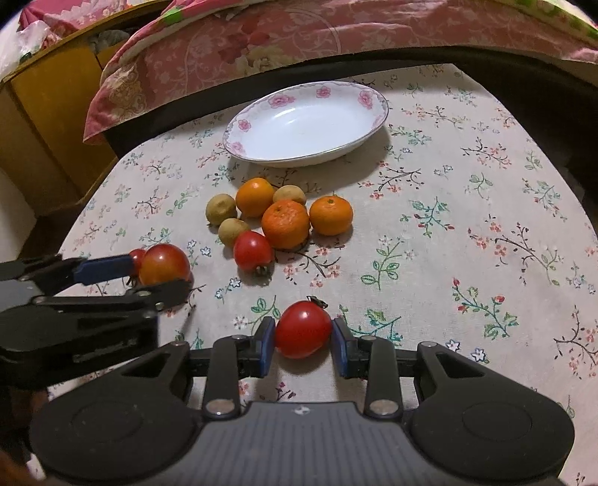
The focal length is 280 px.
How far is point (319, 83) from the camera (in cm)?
31.6
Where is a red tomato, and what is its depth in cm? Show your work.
Position in the image: (304, 329)
Opposite edges: (289, 306), (316, 351)
Apparent size = √((316 − 289)² + (351 − 306)²) = 52 px
Real size ≈ 2.7 cm
Distance = focal length × real size / apparent size = 280 × 2.7 / 52 = 14.5 cm
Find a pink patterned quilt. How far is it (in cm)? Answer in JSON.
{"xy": [243, 45], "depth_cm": 31.1}
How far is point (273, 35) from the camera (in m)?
0.30
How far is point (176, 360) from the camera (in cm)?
7.6
